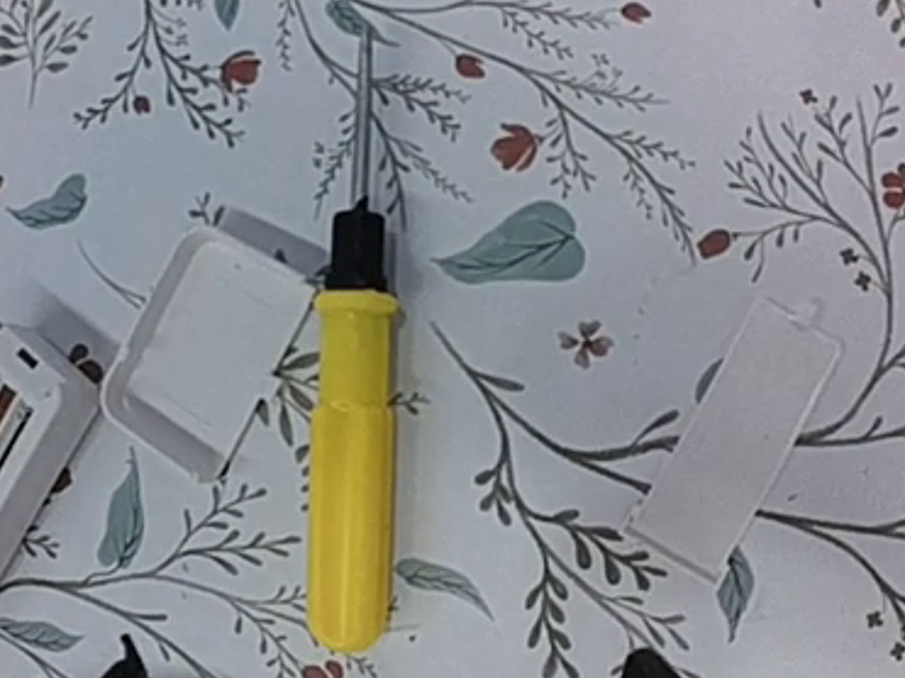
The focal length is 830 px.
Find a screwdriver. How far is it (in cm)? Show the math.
Location: (354, 423)
Edge pixels: (322, 342), (390, 343)
Span in the image = sqrt((390 - 322)^2 + (343 - 342)^2) = 68 px
Actual span ≈ 1.5 cm
Distance from the camera = focal length * actual span / span in the image = 830 * 1.5 / 68 = 18.3 cm
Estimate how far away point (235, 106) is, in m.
0.22
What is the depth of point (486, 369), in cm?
18.8
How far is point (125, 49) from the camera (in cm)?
23.0
